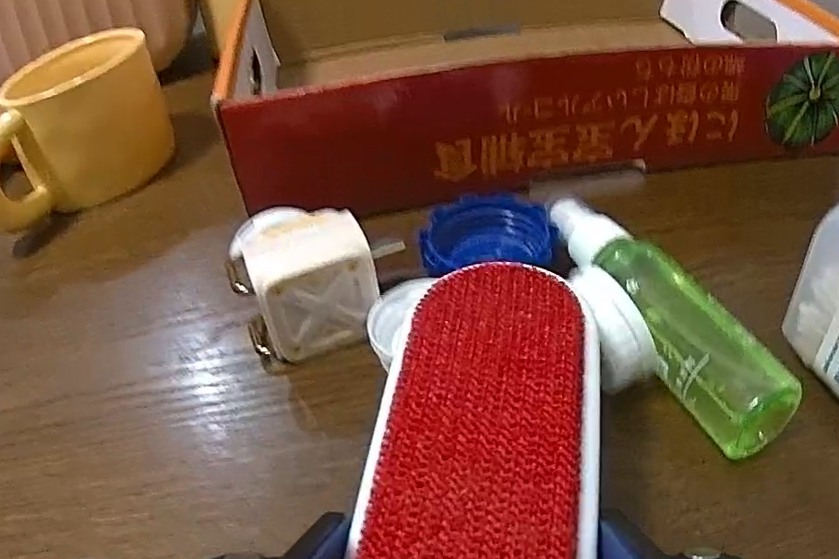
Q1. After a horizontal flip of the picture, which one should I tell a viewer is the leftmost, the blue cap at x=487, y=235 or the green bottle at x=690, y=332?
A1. The green bottle.

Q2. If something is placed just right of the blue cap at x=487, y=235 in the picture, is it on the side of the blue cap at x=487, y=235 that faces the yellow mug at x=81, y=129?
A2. No.

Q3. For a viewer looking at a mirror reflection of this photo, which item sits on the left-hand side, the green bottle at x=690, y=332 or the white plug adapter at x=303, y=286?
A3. The green bottle.

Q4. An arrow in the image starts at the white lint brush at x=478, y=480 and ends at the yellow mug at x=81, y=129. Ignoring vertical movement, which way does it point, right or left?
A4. Left.

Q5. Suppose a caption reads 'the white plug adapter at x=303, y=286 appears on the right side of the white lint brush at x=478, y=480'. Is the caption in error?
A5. Yes.

